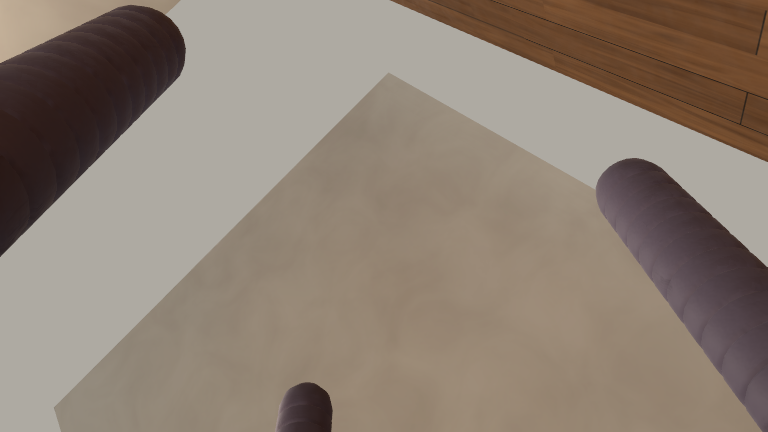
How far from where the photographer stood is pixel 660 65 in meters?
1.458

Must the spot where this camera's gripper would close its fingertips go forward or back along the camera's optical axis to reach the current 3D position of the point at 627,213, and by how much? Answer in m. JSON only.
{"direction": "back", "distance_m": 0.026}

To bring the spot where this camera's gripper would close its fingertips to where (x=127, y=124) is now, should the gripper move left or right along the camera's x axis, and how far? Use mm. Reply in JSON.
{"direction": "left", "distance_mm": 36}

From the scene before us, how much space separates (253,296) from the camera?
9.499 ft

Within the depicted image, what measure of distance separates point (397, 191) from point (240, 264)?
1017mm

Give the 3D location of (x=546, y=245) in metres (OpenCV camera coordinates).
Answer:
(0.729, 0.132, 2.357)

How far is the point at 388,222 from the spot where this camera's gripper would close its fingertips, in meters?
2.629

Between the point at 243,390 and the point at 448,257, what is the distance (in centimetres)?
122.1

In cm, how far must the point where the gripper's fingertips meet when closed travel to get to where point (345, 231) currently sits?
272.4

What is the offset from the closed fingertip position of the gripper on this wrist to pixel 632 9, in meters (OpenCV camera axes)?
(0.655, -0.543, 1.235)

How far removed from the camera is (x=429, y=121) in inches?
117.97

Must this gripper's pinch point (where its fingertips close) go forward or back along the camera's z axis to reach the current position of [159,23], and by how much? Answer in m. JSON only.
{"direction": "back", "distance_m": 0.040}

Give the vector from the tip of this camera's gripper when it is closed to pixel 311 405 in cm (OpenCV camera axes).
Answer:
(-1.7, 5.4, 1.8)

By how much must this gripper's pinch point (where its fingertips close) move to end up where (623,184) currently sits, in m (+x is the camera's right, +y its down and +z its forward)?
(0.059, -0.010, -0.021)

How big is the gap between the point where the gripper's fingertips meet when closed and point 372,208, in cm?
271.8

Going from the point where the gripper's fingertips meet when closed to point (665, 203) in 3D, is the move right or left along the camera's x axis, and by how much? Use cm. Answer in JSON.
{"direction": "right", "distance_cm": 6.3}

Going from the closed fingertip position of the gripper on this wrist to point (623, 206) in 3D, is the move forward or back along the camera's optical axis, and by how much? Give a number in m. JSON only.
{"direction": "back", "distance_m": 0.024}

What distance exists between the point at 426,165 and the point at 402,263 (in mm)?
580

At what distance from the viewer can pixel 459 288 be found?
2426 mm

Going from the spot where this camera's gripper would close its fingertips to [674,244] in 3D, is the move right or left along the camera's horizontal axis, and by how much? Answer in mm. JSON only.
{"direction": "right", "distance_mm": 60}
